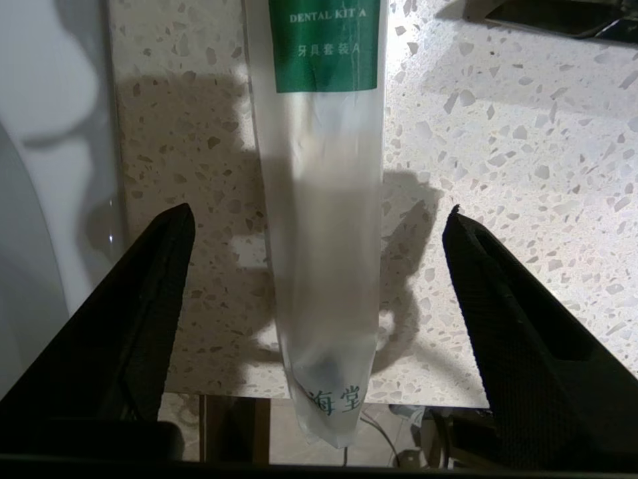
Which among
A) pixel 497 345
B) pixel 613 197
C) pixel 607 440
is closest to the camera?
pixel 607 440

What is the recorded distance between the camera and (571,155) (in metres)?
0.140

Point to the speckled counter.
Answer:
[522, 166]

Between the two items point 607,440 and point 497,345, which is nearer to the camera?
point 607,440

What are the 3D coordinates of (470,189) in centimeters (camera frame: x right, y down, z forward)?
(4.9, -1.6, 14.3)

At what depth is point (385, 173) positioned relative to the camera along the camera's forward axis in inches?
5.42

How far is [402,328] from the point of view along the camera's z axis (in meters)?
0.168

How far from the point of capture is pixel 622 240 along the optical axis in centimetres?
15.7

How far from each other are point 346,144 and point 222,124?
3.7 centimetres

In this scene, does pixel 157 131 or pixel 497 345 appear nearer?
pixel 497 345

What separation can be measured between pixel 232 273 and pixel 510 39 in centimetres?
11.1

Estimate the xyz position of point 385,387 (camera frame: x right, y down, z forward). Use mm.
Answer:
(28, 62, 182)

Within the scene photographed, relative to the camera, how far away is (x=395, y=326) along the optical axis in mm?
167

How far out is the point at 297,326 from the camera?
0.148 m

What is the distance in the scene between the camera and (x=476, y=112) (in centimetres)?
13.1

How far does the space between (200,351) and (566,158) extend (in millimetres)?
145

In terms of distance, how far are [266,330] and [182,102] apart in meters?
0.088

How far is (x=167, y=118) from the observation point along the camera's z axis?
0.124 m

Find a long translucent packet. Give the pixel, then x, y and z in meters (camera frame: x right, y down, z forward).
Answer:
[321,199], at (0.001, -0.012, 0.128)
